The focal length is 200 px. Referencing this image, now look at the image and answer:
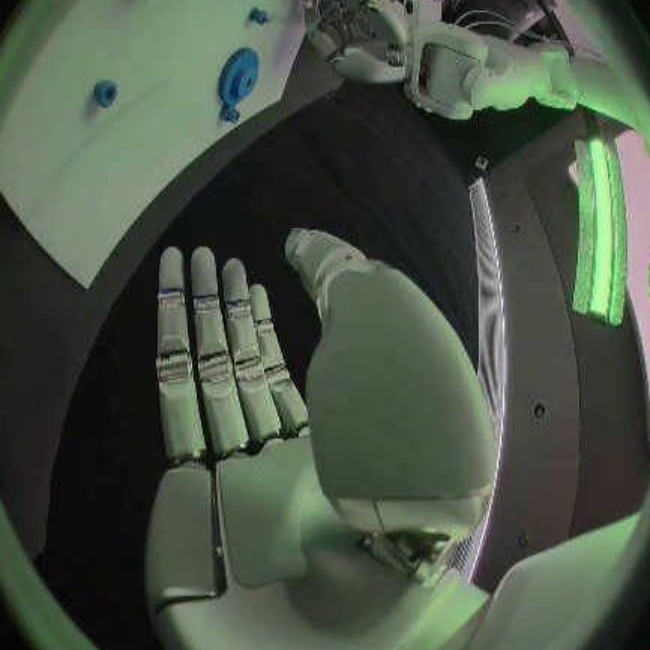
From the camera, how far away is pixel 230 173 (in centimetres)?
31.3

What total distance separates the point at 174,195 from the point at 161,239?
0.06 meters

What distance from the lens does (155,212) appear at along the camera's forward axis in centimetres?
19.1

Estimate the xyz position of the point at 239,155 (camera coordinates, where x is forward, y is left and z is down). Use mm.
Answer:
(322, 166, -266)

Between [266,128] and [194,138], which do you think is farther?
[266,128]

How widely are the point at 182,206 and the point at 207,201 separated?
47 mm

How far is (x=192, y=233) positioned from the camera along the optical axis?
0.879 feet

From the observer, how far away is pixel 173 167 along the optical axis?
169 millimetres

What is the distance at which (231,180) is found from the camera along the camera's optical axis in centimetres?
31.6

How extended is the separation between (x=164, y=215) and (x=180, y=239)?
0.04m

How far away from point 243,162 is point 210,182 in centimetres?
8.6

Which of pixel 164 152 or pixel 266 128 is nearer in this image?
pixel 164 152

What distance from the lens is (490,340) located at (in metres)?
1.27

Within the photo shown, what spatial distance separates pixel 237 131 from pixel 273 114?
0.11 metres

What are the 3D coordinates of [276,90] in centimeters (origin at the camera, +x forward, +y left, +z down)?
(25.0, 7.9, -32.0)

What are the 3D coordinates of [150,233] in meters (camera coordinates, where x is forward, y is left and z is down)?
(0.203, 0.236, -0.099)

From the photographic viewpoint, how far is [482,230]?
1.72 meters

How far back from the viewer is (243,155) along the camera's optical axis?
33.2cm

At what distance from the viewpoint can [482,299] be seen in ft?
4.69

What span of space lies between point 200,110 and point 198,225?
157mm

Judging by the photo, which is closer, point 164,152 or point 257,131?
point 164,152
